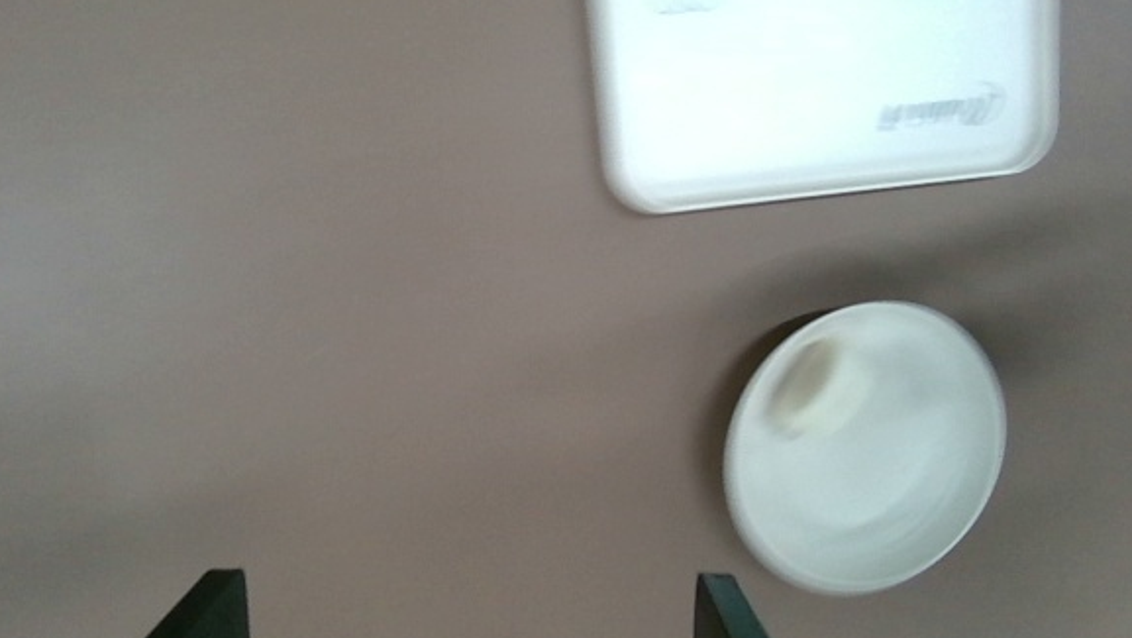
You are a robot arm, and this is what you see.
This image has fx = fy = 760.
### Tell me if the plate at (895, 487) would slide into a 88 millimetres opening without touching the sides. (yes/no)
no

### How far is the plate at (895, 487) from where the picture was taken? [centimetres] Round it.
Approximately 54 centimetres.

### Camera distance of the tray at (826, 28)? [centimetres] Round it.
The tray at (826, 28) sits about 49 centimetres away.

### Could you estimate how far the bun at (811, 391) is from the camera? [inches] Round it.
I'd say 20 inches.

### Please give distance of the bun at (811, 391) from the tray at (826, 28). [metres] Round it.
Close to 0.24 metres.

